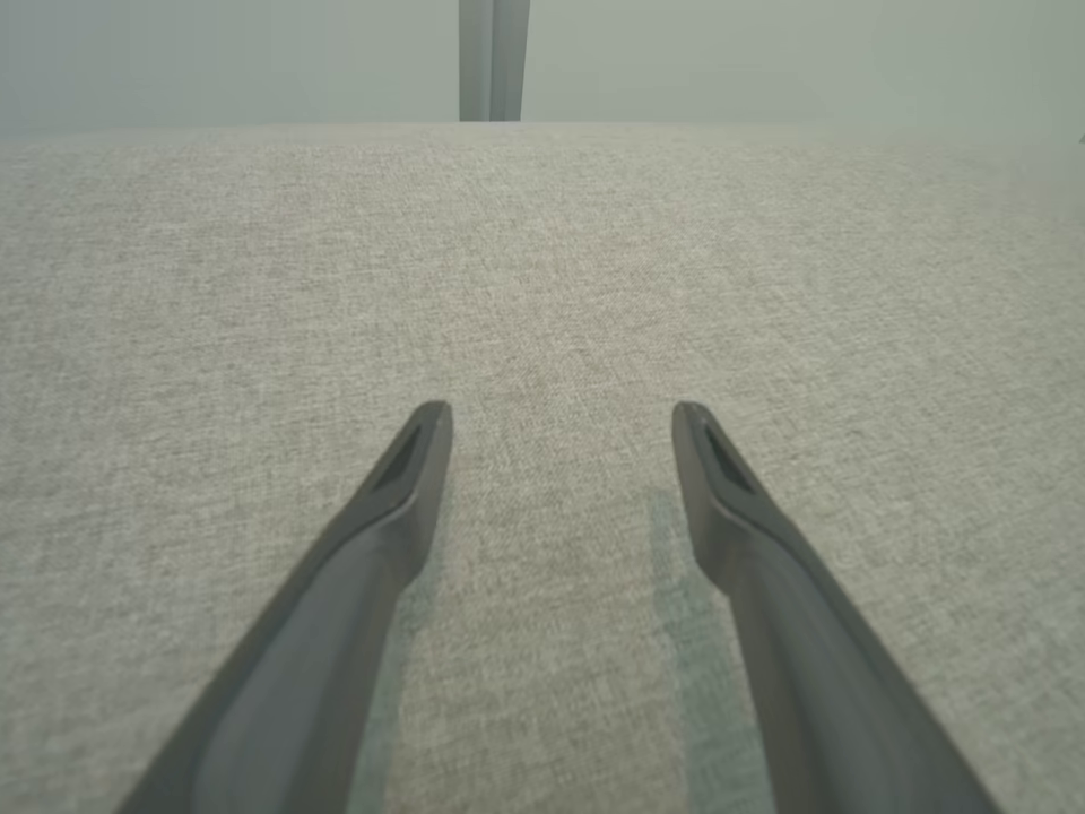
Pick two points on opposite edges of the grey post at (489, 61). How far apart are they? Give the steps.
True span ≈ 6.3 cm
Opposite edges: (460, 61), (524, 61)
Span in the image = 524 − 460 = 64 px
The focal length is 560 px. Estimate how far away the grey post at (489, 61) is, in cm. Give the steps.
Depth = focal length × true span ÷ span in the image = 560 × 6.3 ÷ 64 = 55.1 cm
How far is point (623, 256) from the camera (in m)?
0.175
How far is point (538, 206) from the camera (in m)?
0.193
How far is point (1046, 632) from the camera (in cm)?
10.3
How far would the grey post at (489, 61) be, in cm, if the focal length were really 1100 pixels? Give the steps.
Depth = focal length × true span ÷ span in the image = 1100 × 6.3 ÷ 64 = 108.3 cm
